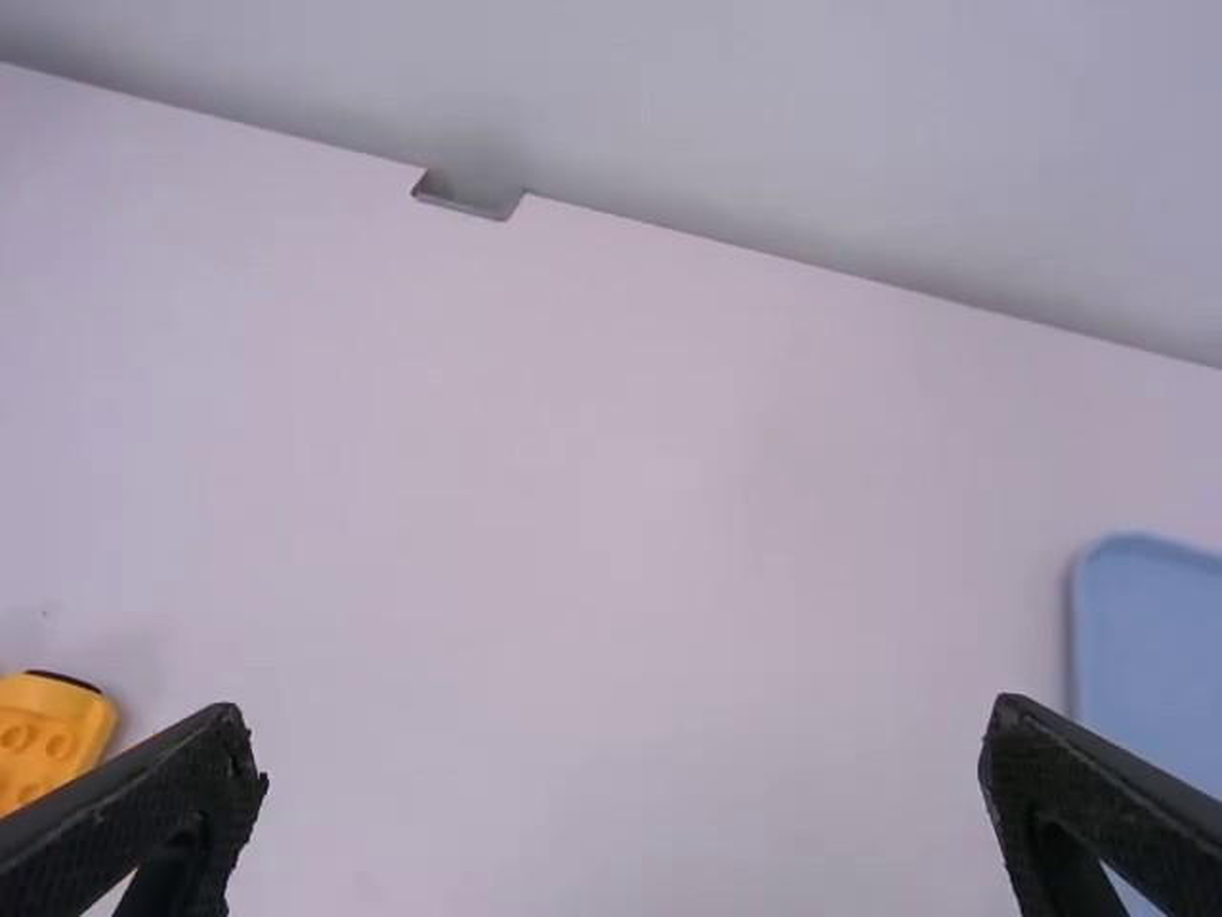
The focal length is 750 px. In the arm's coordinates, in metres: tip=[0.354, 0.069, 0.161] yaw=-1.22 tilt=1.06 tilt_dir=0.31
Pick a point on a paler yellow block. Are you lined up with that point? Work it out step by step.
Paler yellow block: pixel (58, 721)
Spot straight below the gripper: (586, 897)
Error right in the picture ~ -0.185 m
Error up in the picture ~ 0.051 m
Picture right, in the arm's axes = (cos(yaw), sin(yaw)) = (cos(-1.22), sin(-1.22)) = (0.344, -0.939)
Picture up, in the arm's axes = (-sin(yaw), cos(yaw)) = (0.939, 0.344)
Move = error right * picture right + error up * picture up = -0.185 * (0.344, -0.939) + 0.051 * (0.939, 0.344) = (-0.016, 0.191) m
Goal = tip + move = (0.354, 0.069) + (-0.016, 0.191) = (0.338, 0.260) m
Length of the move = sqrt((-0.016)**2 + 0.191**2) = 0.192 m
Lined up (within 0.02 m)? 0.192 >= 0.02, so no
